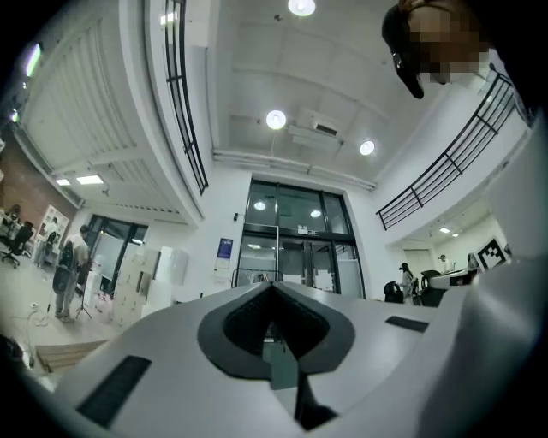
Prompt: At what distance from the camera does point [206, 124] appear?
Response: Approximately 270 cm.

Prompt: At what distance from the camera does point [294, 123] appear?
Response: Approximately 335 cm.

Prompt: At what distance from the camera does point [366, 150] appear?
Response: Approximately 312 cm.

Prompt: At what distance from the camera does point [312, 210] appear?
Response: Approximately 397 cm.

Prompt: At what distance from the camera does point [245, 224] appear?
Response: Approximately 321 cm.

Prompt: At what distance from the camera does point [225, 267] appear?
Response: Approximately 245 cm.

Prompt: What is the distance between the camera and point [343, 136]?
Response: Approximately 365 cm.

